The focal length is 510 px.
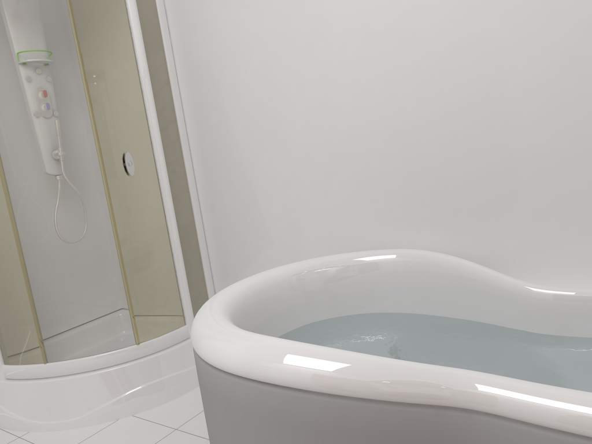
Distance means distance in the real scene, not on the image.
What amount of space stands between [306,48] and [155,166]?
89cm

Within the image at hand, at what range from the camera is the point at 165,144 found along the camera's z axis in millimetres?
2463

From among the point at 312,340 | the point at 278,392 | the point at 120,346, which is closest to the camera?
the point at 278,392

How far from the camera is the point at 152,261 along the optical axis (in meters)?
2.39

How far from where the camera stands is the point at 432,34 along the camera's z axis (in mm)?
1807

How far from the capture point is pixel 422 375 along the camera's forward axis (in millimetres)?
1078

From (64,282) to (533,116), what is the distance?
2.56 meters

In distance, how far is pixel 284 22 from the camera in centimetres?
215

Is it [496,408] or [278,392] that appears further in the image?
[278,392]

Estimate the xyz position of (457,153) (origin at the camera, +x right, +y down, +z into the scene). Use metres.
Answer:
(0.58, -0.25, 1.84)

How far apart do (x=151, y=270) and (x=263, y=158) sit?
734mm

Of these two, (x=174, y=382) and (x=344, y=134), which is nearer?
(x=344, y=134)

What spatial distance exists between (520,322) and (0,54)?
2780mm

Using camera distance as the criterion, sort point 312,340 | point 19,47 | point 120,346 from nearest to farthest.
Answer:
point 312,340 < point 19,47 < point 120,346

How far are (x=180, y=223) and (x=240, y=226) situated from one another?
0.30 metres

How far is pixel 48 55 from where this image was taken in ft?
8.91

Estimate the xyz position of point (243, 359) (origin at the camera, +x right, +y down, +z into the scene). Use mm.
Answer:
(-124, 324, 1204)

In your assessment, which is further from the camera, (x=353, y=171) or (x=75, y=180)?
(x=75, y=180)

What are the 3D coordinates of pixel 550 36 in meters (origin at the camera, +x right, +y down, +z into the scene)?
(0.80, -0.58, 1.60)

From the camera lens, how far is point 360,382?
1087 millimetres

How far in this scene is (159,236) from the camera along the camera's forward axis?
2.42 m

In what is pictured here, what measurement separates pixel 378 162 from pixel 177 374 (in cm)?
137

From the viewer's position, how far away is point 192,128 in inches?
102
